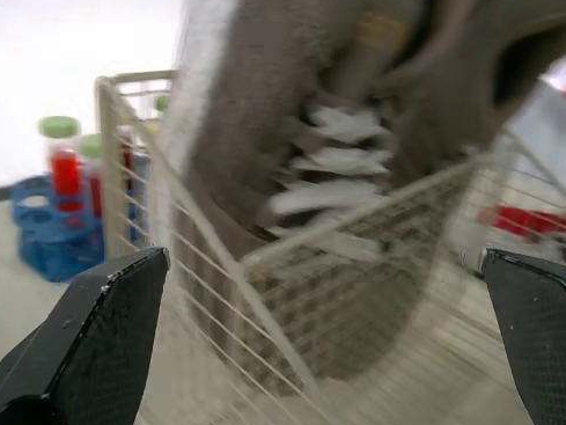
> Would you say pixel (x=408, y=315) lies more than 50 centimetres from where the camera is?
Nope
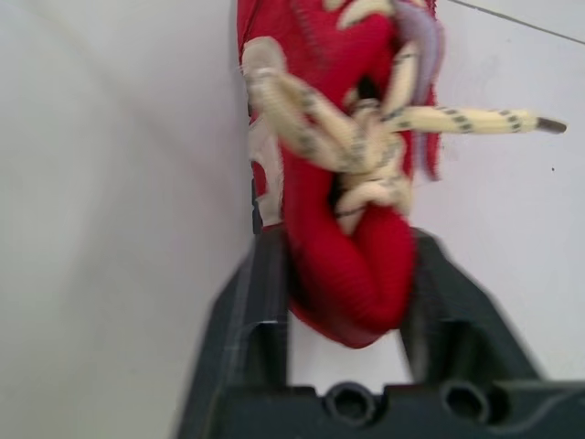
> Would you say pixel (x=111, y=48) lies more than 5 centimetres from where the camera is?
Yep
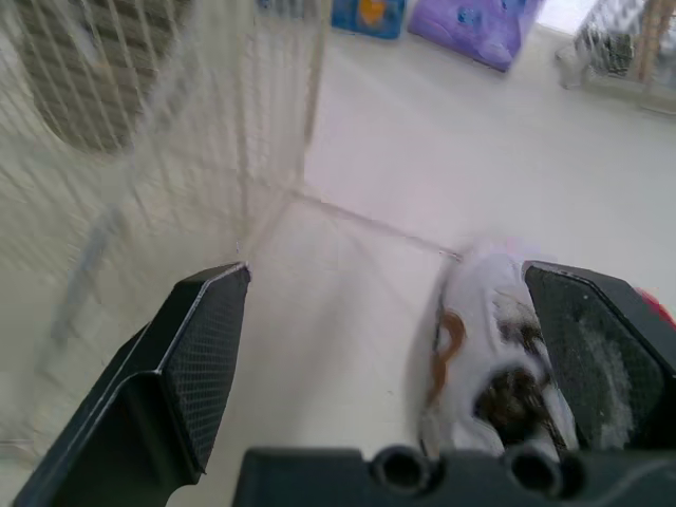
> Would you say pixel (x=616, y=63) lies more than 20 centimetres from where the camera is?
Yep
